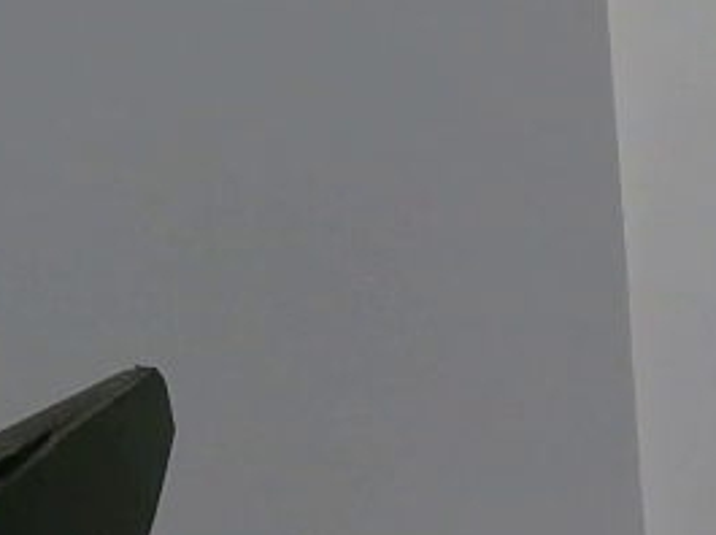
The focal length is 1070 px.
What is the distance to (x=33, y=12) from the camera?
743 mm

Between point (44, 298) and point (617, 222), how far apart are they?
0.42m

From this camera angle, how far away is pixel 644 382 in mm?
812

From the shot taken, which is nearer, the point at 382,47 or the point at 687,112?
the point at 687,112

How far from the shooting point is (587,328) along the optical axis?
2.695 ft

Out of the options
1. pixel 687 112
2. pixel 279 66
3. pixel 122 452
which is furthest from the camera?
pixel 279 66

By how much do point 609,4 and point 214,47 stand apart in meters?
0.29

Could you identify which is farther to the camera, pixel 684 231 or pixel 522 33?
pixel 522 33

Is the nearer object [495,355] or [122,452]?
[122,452]

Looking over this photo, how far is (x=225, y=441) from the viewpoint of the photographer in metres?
0.81

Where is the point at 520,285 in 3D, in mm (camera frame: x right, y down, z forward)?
(126, 13, 811)

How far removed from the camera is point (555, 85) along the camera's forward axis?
0.78 metres

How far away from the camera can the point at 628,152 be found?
0.79 m

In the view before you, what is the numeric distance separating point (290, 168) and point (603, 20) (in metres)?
0.26

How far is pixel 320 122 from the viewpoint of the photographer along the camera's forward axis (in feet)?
2.54

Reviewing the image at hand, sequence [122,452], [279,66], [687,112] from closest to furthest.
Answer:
1. [122,452]
2. [687,112]
3. [279,66]

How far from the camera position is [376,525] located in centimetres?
83.5

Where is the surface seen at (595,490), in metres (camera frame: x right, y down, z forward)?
(0.193, 0.181, 0.844)

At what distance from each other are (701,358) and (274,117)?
343 millimetres

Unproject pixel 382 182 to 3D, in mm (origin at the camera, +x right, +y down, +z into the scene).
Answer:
(20, -63, 787)

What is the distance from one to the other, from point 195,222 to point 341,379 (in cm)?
15.9

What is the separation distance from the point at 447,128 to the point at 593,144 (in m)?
0.11

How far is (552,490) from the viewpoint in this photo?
33.14 inches
